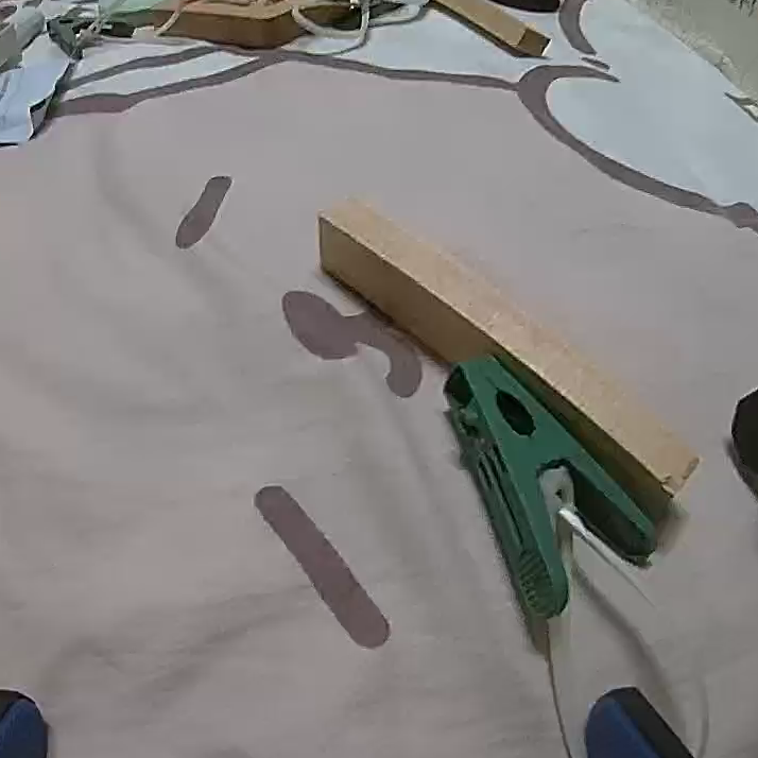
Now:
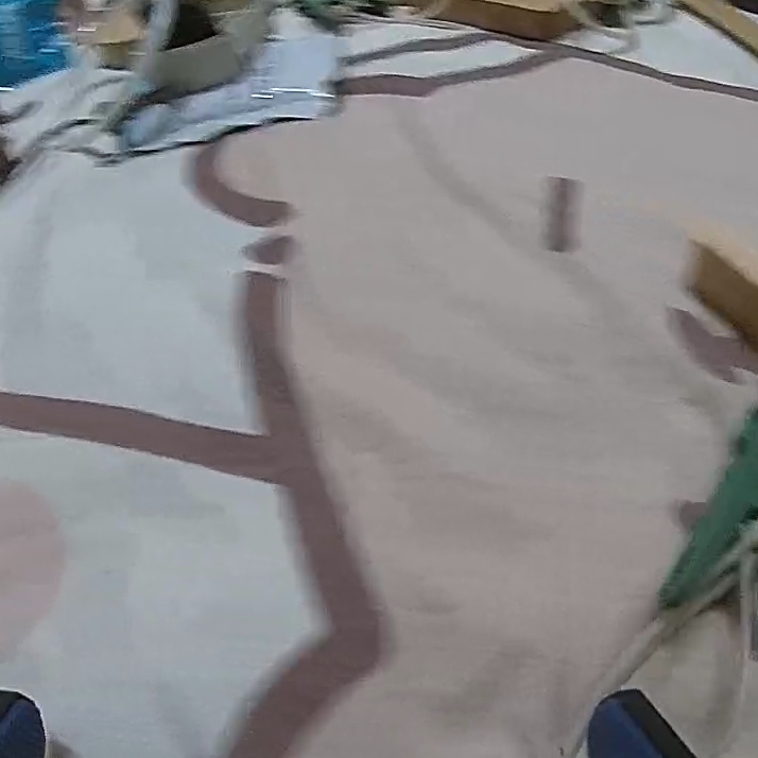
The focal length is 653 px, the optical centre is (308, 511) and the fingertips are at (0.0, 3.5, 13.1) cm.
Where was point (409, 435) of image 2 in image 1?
[11, 439]
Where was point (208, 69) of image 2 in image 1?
out of view
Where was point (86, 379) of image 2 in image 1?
out of view
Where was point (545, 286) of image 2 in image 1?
[167, 282]
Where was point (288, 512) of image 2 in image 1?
out of view
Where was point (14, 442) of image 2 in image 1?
out of view
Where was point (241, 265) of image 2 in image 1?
out of view
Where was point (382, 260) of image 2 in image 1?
[26, 274]
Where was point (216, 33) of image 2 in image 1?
out of view
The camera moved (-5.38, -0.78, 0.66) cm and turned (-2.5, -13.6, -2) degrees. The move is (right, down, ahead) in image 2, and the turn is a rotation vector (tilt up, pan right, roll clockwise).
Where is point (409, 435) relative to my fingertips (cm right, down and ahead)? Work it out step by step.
Same point in image 1: (11, 439)
Lens distortion: too large to triangulate
Estimated depth ≈ 13.7 cm
Right of the camera = (x - centre x) × depth / focal length = (409 - 308) × 13.7 / 653 = 2.1 cm
Down from the camera = (y - centre y) × depth / focal length = (435 - 511) × 13.7 / 653 = -1.6 cm
From the fingertips = (right, down, depth) - fingertips = (2.1, -1.6, 13.7) - (0.0, 3.5, 13.1) = (2.1, -5.1, 0.6) cm
Is that point where the fingertips would close? no
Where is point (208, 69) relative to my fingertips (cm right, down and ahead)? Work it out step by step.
Same point in image 1: out of view, so can't triangulate
Estimated depth ≈ 20.9 cm
Right of the camera ≈ -3.9 cm
Down from the camera ≈ -17.2 cm
From the fingertips = (right, down, depth) - fingertips = (-3.9, -17.2, 20.9) - (0.0, 3.5, 13.1) = (-3.9, -20.7, 7.8) cm
Is that point where the fingertips would close? no
